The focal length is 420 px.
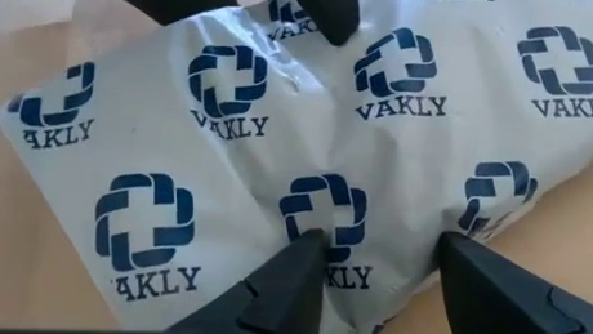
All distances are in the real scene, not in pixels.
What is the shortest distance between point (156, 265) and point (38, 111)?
2.15 inches

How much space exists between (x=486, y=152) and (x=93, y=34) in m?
0.175

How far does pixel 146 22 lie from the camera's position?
194 millimetres

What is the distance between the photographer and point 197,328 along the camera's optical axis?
61mm

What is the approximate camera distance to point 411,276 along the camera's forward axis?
3.94 inches

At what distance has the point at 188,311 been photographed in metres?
0.097

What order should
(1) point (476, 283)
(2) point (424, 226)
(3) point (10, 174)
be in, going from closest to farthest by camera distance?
(1) point (476, 283) → (2) point (424, 226) → (3) point (10, 174)

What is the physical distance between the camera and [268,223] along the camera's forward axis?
0.347ft

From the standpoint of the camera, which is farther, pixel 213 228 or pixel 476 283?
pixel 213 228

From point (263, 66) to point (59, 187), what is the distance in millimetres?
60

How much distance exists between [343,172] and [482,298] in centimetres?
4.5

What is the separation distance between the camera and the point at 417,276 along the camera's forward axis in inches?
3.96

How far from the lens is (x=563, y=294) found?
6.5 centimetres

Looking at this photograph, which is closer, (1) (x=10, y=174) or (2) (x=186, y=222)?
(2) (x=186, y=222)

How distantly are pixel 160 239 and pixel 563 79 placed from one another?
4.55 inches

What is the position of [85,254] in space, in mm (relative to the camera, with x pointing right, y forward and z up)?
(-50, 103, -21)

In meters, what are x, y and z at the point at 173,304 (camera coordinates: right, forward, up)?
(-0.028, 0.098, -0.032)

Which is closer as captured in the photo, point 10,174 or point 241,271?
point 241,271

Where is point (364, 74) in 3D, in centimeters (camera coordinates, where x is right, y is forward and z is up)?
(1.9, 11.5, 2.5)

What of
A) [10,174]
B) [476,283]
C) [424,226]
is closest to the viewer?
[476,283]

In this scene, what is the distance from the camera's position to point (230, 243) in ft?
0.339

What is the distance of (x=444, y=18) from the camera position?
117mm
